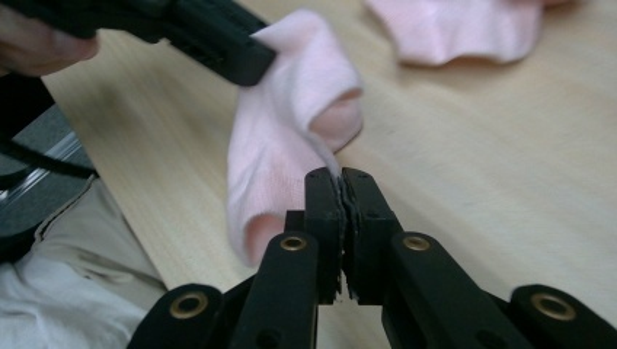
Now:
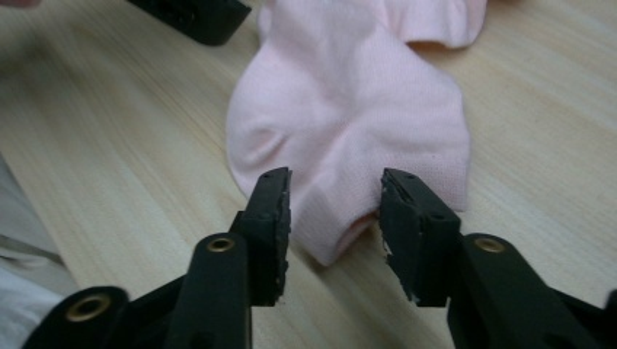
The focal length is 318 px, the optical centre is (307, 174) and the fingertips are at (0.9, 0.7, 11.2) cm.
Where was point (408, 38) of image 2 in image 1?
[458, 53]
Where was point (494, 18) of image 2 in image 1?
[553, 27]
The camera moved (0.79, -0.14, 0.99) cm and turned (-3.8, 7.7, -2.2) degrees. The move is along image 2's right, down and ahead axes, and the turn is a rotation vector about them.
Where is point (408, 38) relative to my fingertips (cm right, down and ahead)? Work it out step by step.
In image 1: (458, 53)
Lens distortion: small
Without the rotation = (458, 53) rotated by (3.8, -7.7, 2.2) degrees = (416, 40)
Parallax in x = 416 - 408 = 8 px, too small to triangulate
Depth by eye ≈ 13.6 cm
Right of the camera = (x - centre x) * depth / focal length = (408 - 307) * 13.6 / 318 = 4.3 cm
Down from the camera = (y - centre y) * depth / focal length = (38 - 174) * 13.6 / 318 = -5.8 cm
From the fingertips = (right, down, depth) - fingertips = (4.3, -5.8, 13.6) - (0.9, 0.7, 11.2) = (3.4, -6.5, 2.4) cm
Would the fingertips close on that exact spot? no
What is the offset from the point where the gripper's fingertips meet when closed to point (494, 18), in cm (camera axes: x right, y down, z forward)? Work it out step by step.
In image 1: (553, 27)
Lens distortion: small
Without the rotation = (553, 27) rotated by (3.8, -7.7, 2.2) degrees = (502, 24)
Parallax in x = 502 - 494 = 8 px, too small to triangulate
Depth by eye ≈ 14.9 cm
Right of the camera = (x - centre x) * depth / focal length = (494 - 307) * 14.9 / 318 = 8.8 cm
Down from the camera = (y - centre y) * depth / focal length = (18 - 174) * 14.9 / 318 = -7.3 cm
From the fingertips = (right, down, depth) - fingertips = (8.8, -7.3, 14.9) - (0.9, 0.7, 11.2) = (7.9, -8.0, 3.7) cm
Would the fingertips close on that exact spot? no
